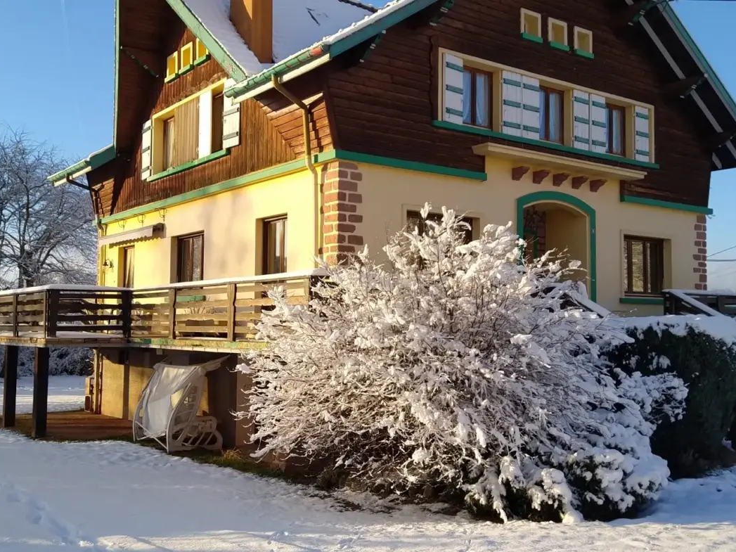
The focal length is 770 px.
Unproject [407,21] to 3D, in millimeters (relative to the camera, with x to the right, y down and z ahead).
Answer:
(633, -4092, 12451)

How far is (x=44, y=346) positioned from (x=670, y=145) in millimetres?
13134

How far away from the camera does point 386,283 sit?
8.88 meters

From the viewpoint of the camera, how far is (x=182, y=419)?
12.8m

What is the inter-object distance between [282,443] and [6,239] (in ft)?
96.1

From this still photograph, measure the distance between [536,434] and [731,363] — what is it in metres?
4.03

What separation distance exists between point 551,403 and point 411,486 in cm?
204

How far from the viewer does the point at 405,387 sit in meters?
8.65

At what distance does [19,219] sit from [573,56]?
2800 centimetres

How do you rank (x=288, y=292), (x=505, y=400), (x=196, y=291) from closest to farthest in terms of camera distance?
(x=505, y=400)
(x=288, y=292)
(x=196, y=291)

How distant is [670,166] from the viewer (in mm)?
16277

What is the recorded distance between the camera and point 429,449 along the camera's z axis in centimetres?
876

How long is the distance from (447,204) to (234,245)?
4.01 meters

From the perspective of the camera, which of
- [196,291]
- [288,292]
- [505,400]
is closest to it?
[505,400]

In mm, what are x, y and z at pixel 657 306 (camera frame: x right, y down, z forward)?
(5914, 617, 15794)

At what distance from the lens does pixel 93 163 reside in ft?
59.2

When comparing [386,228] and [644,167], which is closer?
[386,228]

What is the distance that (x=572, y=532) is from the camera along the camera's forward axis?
759cm

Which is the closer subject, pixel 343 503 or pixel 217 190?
pixel 343 503

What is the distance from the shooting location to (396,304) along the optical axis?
8726 mm

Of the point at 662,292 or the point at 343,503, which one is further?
the point at 662,292

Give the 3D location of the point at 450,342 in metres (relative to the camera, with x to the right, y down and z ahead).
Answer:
(0.90, 0.72, 8.40)

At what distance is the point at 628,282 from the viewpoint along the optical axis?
52.0ft
